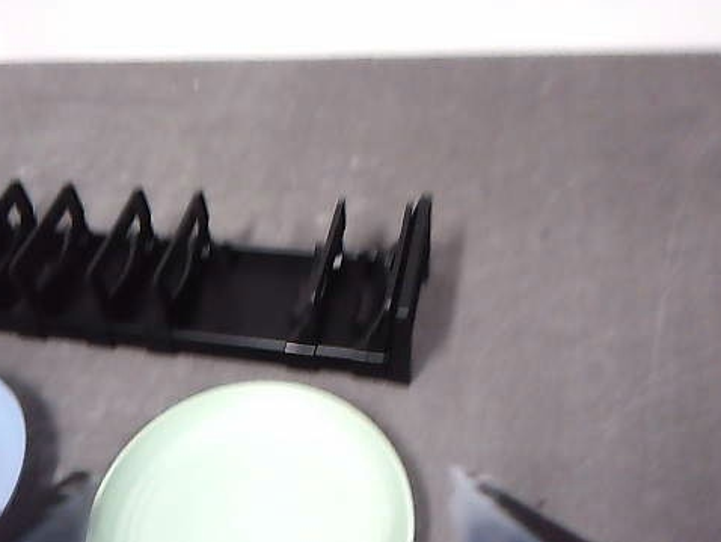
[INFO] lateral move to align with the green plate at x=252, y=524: Left by 0.021 meters
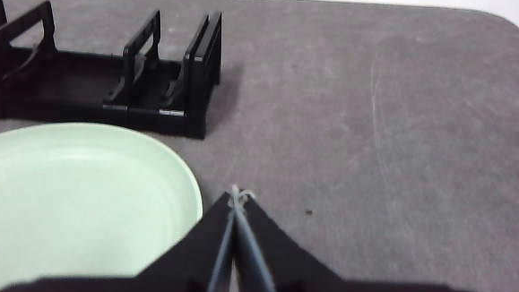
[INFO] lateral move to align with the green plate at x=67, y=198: Left by 0.123 meters
